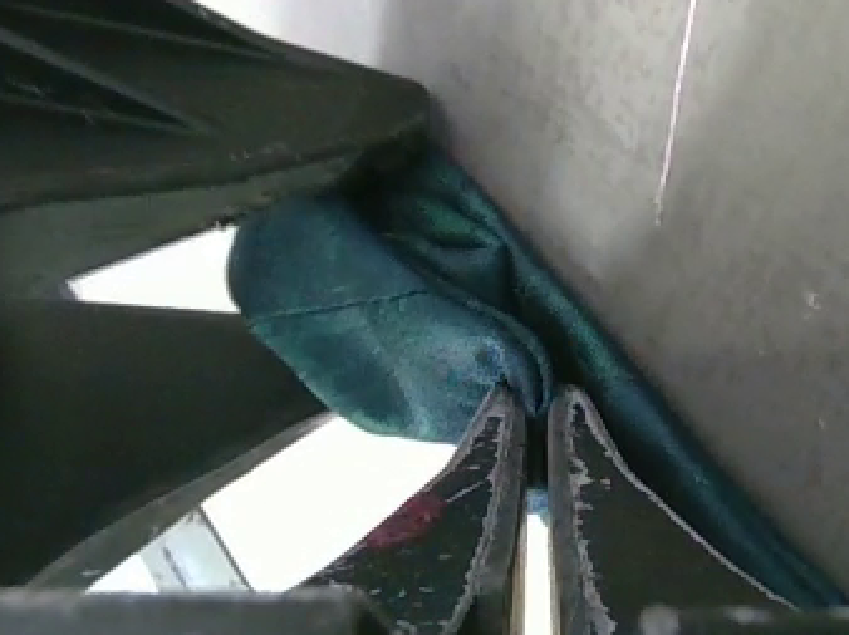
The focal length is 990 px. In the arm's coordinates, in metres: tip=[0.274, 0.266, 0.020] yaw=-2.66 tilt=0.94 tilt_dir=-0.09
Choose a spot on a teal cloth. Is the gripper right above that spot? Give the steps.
Teal cloth: pixel (398, 289)
Spot straight below the gripper: (583, 389)
Error right in the picture ≈ -0.017 m
Error up in the picture ≈ 0.018 m
Picture right, in the arm's axes = (cos(yaw), sin(yaw)) = (cos(-2.66), sin(-2.66)) = (-0.886, -0.463)
Picture up, in the arm's axes = (-sin(yaw), cos(yaw)) = (0.463, -0.886)
Move = error right · picture right + error up · picture up = -0.017 · (-0.886, -0.463) + 0.018 · (0.463, -0.886) = (0.023, -0.008) m
Goal = tip + move = (0.274, 0.266) + (0.023, -0.008) = (0.297, 0.258) m
Distance to move = √(0.023² + (-0.008)²) = 0.024 m
Lined up (within 0.02 m)? 0.024 ≥ 0.02, so no
